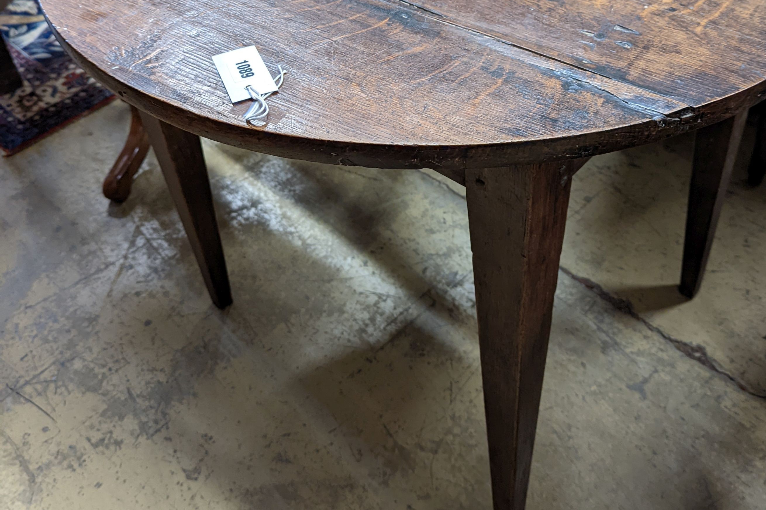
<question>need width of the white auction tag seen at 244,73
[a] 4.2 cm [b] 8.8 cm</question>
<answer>a</answer>
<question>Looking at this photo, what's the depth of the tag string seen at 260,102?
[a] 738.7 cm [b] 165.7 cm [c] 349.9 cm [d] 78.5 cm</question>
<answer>d</answer>
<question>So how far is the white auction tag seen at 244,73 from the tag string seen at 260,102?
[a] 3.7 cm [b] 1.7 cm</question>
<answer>a</answer>
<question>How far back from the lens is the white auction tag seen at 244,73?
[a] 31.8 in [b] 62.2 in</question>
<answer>a</answer>
